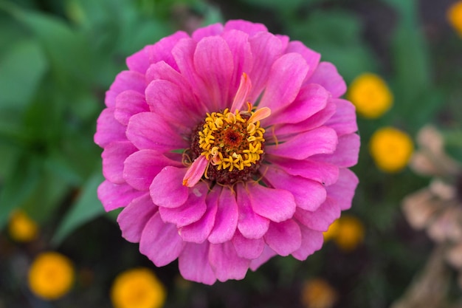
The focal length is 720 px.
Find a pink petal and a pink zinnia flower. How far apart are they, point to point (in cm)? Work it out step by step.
Pink petal: at (214, 71), depth ≈ 22.7 cm
Pink zinnia flower: at (227, 149), depth ≈ 23.2 cm
Difference in the image plane ≈ 2.5 cm
Depth difference = 23.2 − 22.7 = 0.5 cm
Straight-line distance = √(difference in the image plane² + depth difference²) = √(2.5² + 0.5²) = 2.5 cm
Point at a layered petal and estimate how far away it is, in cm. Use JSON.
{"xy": [306, 144], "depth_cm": 22.3}
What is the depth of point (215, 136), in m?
0.23
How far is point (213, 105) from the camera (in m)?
0.24
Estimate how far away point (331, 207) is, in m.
0.22
